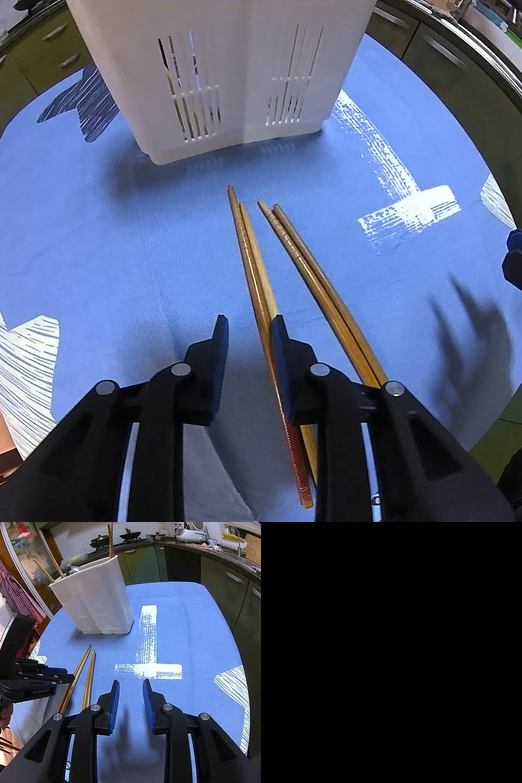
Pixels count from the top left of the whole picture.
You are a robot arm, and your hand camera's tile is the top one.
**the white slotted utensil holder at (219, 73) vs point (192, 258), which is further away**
point (192, 258)

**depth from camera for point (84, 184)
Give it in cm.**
15.1

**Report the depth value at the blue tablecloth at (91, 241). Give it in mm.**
141

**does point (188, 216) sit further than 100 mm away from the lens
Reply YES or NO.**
YES

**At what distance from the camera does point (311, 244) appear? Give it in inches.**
6.0

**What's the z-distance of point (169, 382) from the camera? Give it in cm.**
7.0

